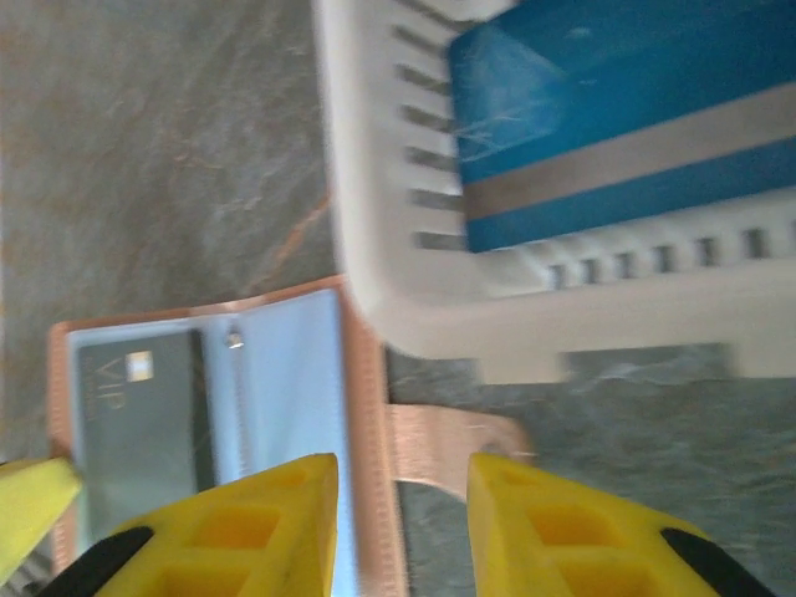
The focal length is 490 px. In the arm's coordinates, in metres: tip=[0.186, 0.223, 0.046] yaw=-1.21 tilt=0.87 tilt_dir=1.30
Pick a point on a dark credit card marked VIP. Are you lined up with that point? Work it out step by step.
Dark credit card marked VIP: pixel (138, 412)
Going straight down, the gripper lands at: (501, 440)
Offset right in the picture ≈ -0.138 m
Offset up in the picture ≈ -0.009 m (measured in the arm's xy plane; from this camera angle, the point appears above the landing spot)
Picture right, in the arm's axes = (cos(yaw), sin(yaw)) = (cos(-1.21), sin(-1.21)) = (0.353, -0.936)
Picture up, in the arm's axes = (-sin(yaw), cos(yaw)) = (0.936, 0.353)
Move = offset right × picture right + offset up × picture up = -0.138 × (0.353, -0.936) + (-0.009) × (0.936, 0.353) = (-0.057, 0.126) m
New position = tip + move = (0.186, 0.223) + (-0.057, 0.126) = (0.129, 0.349) m
Length of the move = √((-0.057)² + 0.126²) = 0.138 m
Lined up (within 0.02 m)? 0.138 ≥ 0.02, so no
